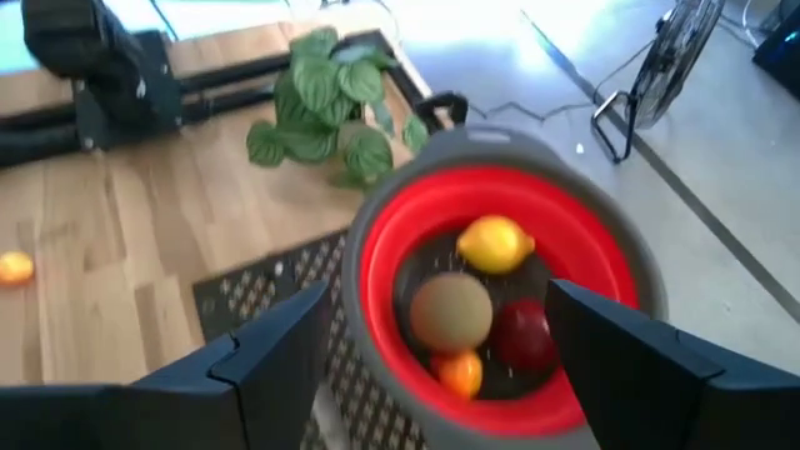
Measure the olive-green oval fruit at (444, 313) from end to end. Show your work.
Actual span ~ 5.1 cm
Edges: (410, 313), (491, 313)
Apparent span = 491 - 410 = 81 px
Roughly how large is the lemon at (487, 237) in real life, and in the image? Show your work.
Actual span ~ 4.6 cm
Edges: (472, 222), (515, 265)
Apparent span = sqrt((515 - 472)**2 + (265 - 222)**2) = 61 px
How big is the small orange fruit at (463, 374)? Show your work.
Actual span ~ 2.8 cm
Edges: (439, 379), (482, 372)
Apparent span = sqrt((482 - 439)**2 + (379 - 372)**2) = 44 px
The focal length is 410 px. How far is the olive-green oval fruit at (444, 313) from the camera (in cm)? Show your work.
Distance = focal length * actual span / apparent span = 410 * 5.1 / 81 = 25.8 cm
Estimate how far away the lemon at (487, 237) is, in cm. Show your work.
Distance = focal length * actual span / apparent span = 410 * 4.6 / 61 = 30.9 cm
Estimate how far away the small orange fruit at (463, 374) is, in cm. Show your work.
Distance = focal length * actual span / apparent span = 410 * 2.8 / 44 = 26.1 cm
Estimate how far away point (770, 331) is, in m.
1.432
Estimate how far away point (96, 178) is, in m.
0.502
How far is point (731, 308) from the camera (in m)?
1.464
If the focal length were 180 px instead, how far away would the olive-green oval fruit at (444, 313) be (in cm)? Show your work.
Distance = focal length * actual span / apparent span = 180 * 5.1 / 81 = 11.3 cm
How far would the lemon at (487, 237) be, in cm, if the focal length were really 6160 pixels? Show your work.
Distance = focal length * actual span / apparent span = 6160 * 4.6 / 61 = 464.5 cm
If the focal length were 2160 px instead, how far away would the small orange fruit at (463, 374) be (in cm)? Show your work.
Distance = focal length * actual span / apparent span = 2160 * 2.8 / 44 = 137.5 cm
